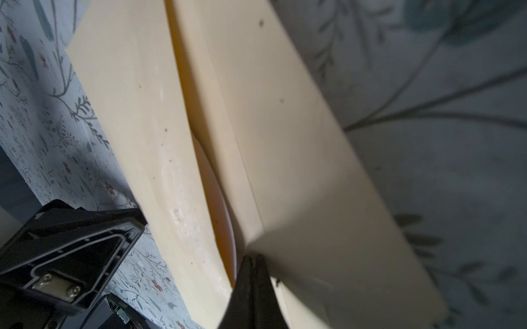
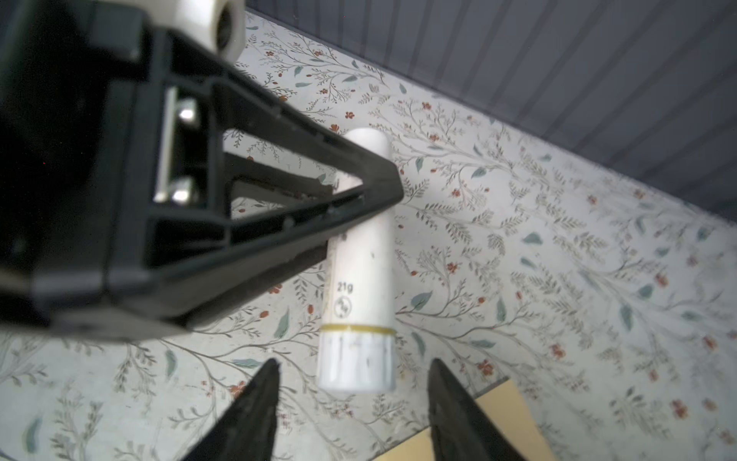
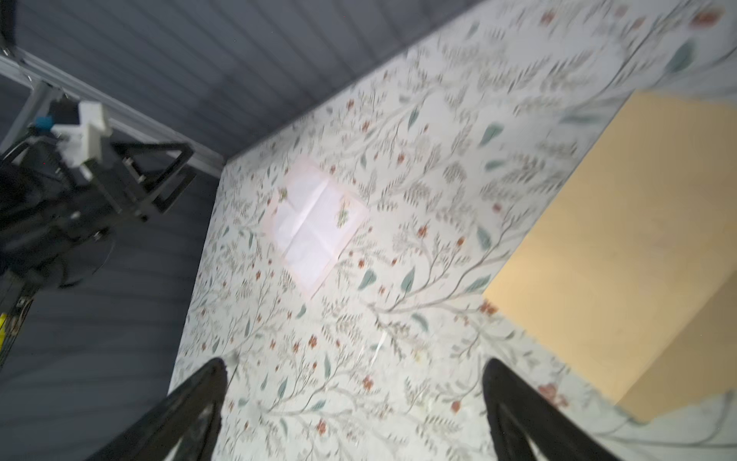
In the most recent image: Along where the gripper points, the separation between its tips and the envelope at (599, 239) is 0.125 m.
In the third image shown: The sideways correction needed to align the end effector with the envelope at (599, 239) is 0.207 m right.
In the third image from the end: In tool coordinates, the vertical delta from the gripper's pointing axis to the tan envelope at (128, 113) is 0.063 m up.
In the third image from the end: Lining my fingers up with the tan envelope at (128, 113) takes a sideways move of 0.067 m left.
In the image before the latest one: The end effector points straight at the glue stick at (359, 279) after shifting 0.002 m right and 0.037 m up.
